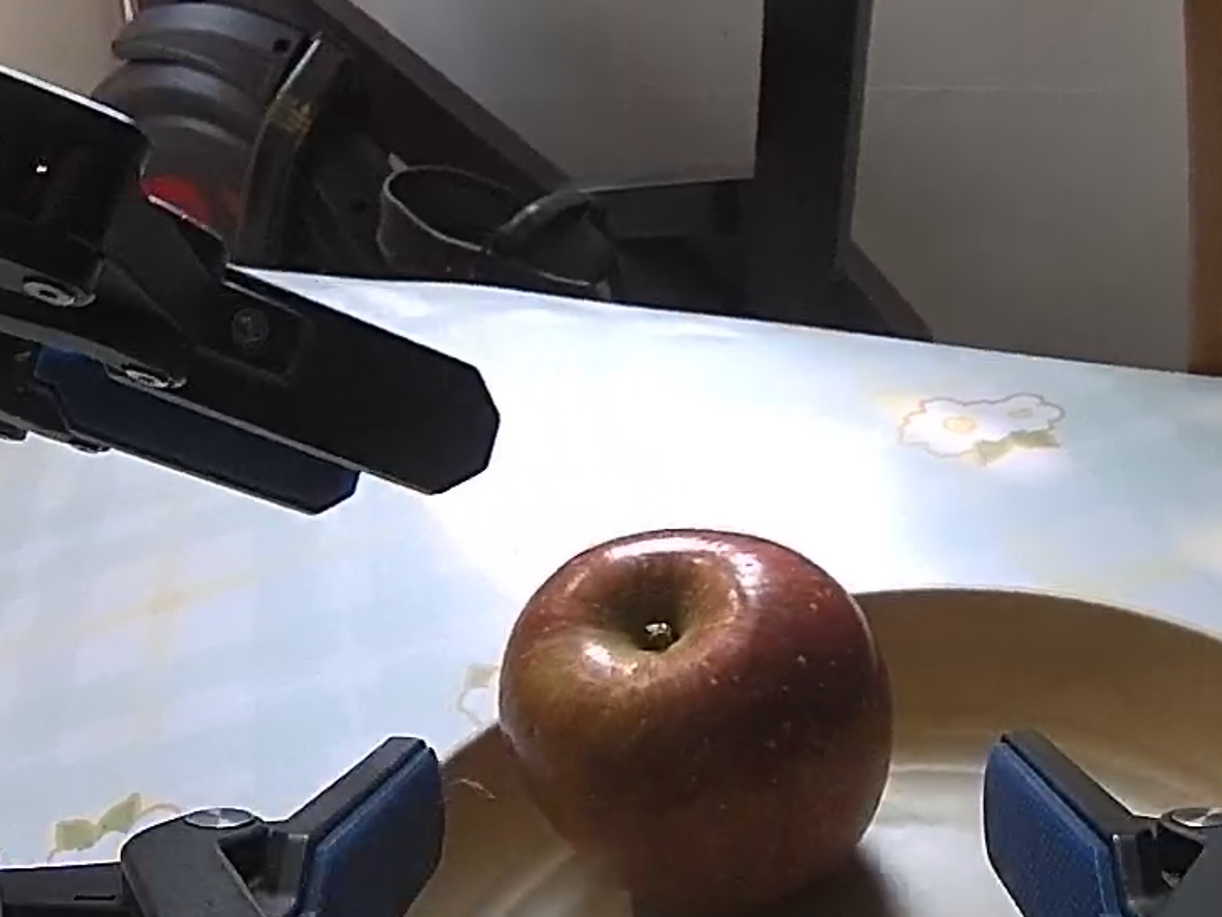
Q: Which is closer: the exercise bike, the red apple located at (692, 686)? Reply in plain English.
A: Looks like the red apple.
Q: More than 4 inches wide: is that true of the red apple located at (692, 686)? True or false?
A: false
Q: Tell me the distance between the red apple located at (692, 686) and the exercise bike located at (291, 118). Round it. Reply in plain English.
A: That's roughly 33 inches.
